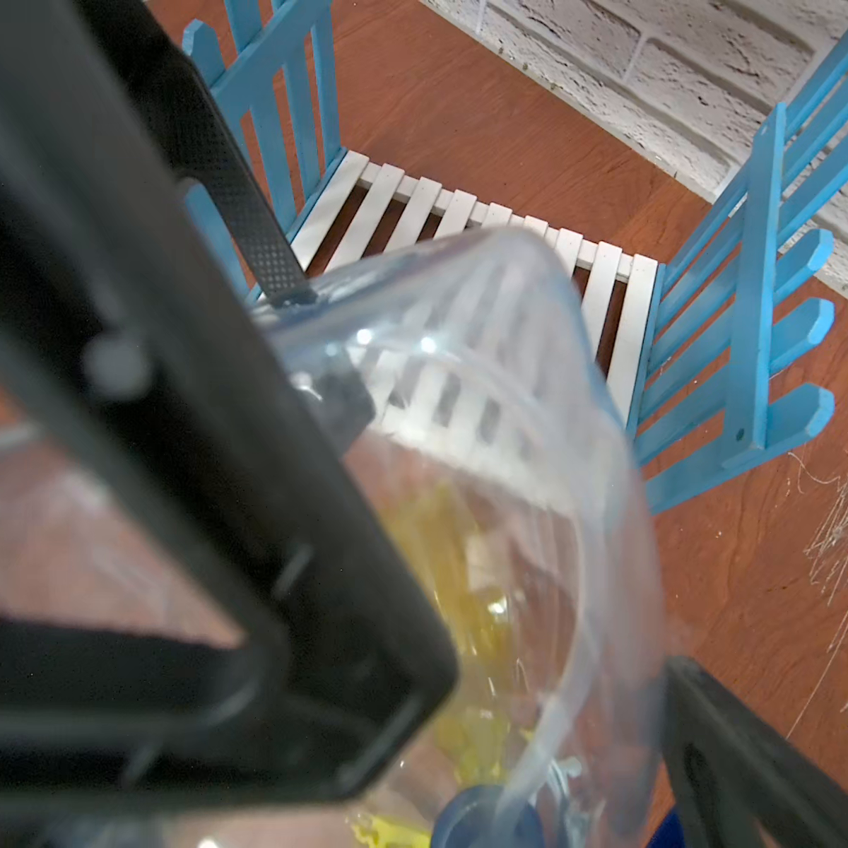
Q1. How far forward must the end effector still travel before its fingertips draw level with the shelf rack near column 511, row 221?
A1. Looks like 37.1 cm.

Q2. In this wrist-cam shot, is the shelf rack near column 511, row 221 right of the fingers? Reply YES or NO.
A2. YES

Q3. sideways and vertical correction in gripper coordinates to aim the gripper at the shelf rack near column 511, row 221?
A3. Move the gripper 6.4 cm to the right and 4.5 cm up.

